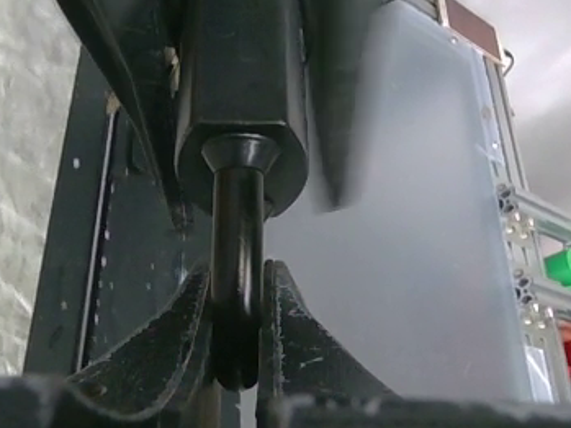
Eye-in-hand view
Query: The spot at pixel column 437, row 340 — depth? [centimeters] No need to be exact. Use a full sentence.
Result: Along the camera's viewing axis, the spot at pixel column 437, row 340 is 64 centimeters out.
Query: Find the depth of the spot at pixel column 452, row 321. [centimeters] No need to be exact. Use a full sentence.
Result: Along the camera's viewing axis, the spot at pixel column 452, row 321 is 66 centimeters out.
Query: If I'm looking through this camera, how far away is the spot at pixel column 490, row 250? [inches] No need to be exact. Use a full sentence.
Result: The camera sees the spot at pixel column 490, row 250 at a depth of 30 inches.
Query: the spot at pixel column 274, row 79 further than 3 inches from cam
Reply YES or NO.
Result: YES
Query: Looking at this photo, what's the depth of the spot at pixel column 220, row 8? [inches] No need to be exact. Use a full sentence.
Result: The spot at pixel column 220, row 8 lies at roughly 5 inches from the camera.
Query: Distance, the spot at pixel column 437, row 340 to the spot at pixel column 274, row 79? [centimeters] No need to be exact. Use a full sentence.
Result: distance from the spot at pixel column 437, row 340 to the spot at pixel column 274, row 79 is roughly 56 centimeters
